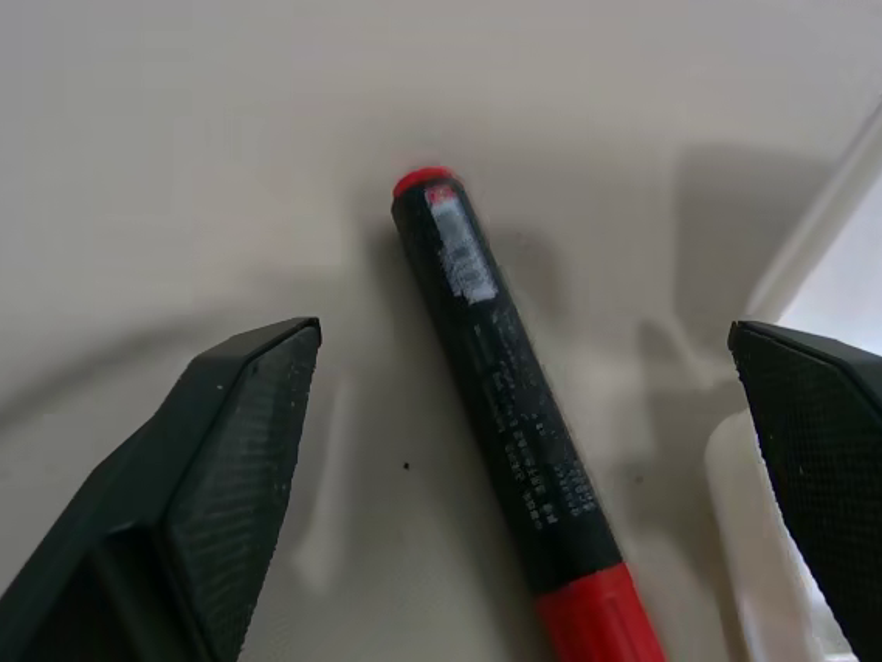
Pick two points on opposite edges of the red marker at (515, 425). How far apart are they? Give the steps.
True size ≈ 1.6 cm
Opposite edges: (477, 442), (558, 407)
Size in pixels = √((558 - 477)² + (442 - 407)²) = 88 px
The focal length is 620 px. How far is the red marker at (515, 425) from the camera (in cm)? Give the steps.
Distance from the camera = focal length × true size / size in pixels = 620 × 1.6 / 88 = 11.3 cm
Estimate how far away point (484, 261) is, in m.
0.120
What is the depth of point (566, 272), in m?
0.138
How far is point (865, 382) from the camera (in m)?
0.071
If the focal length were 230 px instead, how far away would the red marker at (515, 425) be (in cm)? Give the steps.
Distance from the camera = focal length × true size / size in pixels = 230 × 1.6 / 88 = 4.2 cm
